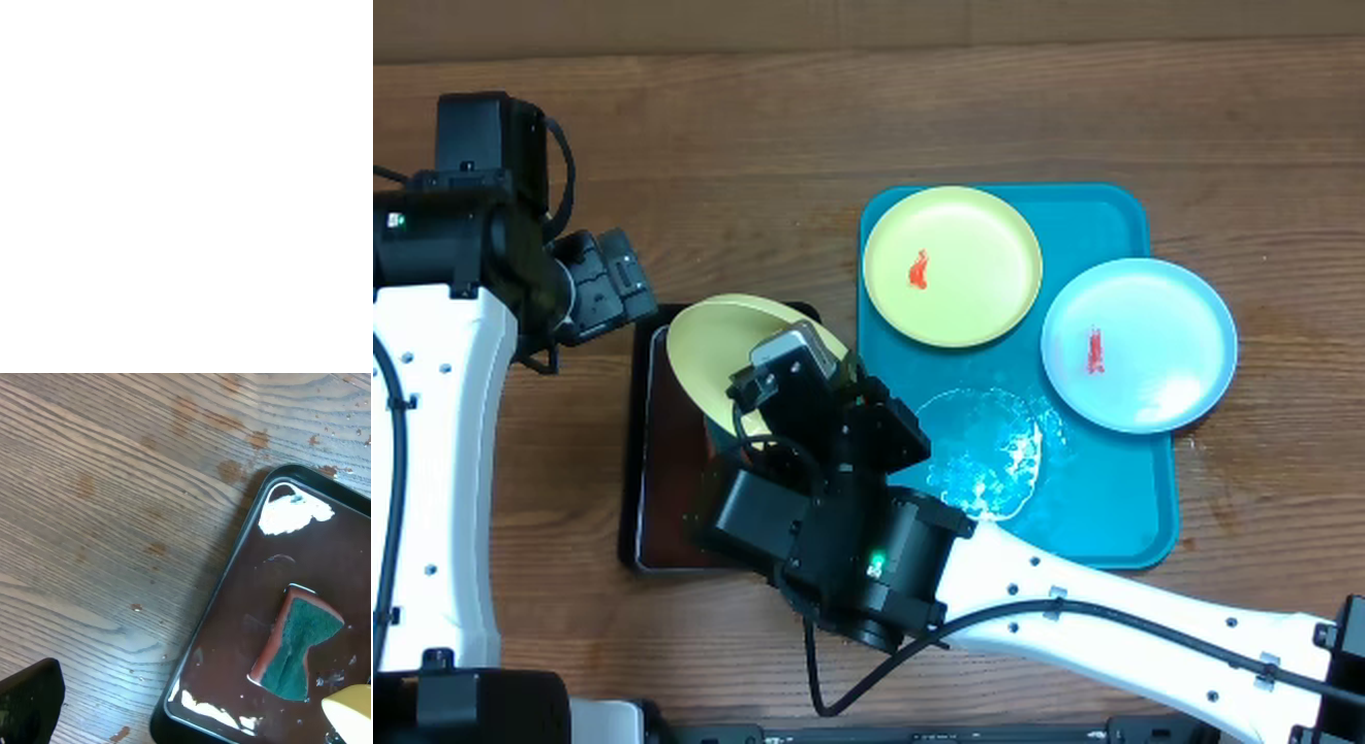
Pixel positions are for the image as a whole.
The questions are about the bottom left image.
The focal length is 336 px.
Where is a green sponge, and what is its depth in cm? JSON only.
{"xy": [297, 645], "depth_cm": 29.5}
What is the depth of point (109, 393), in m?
0.287
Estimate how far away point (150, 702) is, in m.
0.332
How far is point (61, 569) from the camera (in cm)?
31.1
